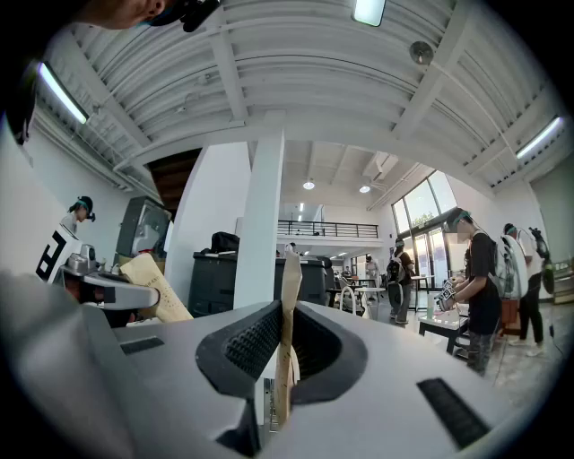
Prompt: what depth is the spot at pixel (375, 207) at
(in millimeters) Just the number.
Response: 6519

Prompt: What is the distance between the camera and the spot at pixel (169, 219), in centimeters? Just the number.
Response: 176.9

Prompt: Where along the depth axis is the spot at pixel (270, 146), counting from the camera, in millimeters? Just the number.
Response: 1072

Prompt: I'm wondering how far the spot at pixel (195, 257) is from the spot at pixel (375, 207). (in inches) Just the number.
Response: 312.7

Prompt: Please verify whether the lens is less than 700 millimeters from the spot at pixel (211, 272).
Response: No.

